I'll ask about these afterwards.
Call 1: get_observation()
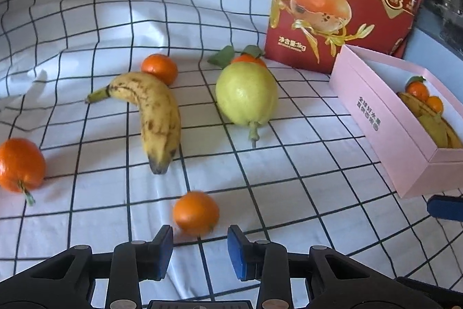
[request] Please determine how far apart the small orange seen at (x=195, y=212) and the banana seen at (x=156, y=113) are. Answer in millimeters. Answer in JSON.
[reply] {"answer_mm": 96}
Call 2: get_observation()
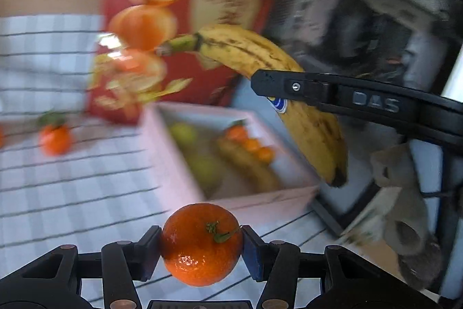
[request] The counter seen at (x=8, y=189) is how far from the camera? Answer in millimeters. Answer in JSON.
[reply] {"answer_mm": 248}
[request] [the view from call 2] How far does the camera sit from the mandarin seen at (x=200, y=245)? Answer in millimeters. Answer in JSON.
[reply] {"answer_mm": 121}
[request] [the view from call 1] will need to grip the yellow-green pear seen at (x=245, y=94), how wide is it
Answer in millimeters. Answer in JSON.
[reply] {"answer_mm": 62}
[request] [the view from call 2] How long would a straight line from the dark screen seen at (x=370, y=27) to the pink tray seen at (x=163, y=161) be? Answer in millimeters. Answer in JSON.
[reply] {"answer_mm": 439}
